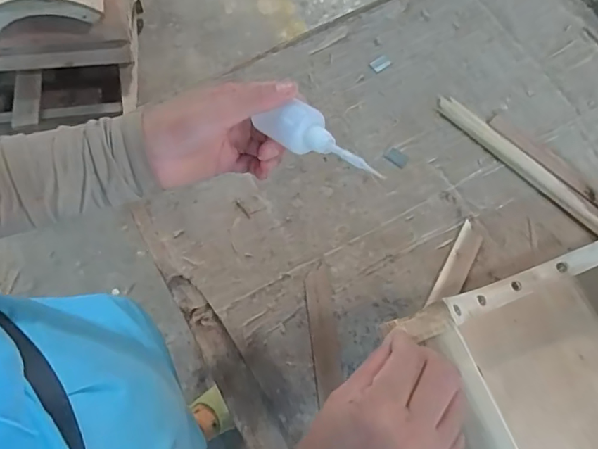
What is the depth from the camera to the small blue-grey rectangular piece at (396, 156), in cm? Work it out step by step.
Opposite edges: (386, 151), (406, 164)
Actual span across the view ≈ 2.5 cm
Span in pixels = √((406 − 386)² + (164 − 151)²) = 24 px
Focal length ≈ 490 px
Depth = focal length × actual span / span in pixels = 490 × 2.5 / 24 = 51.0 cm
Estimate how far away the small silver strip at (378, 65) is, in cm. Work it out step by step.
Opposite edges: (371, 69), (388, 58)
Actual span across the view ≈ 2.3 cm
Span in pixels = √((388 − 371)² + (69 − 58)²) = 20 px
Depth = focal length × actual span / span in pixels = 490 × 2.3 / 20 = 56.4 cm
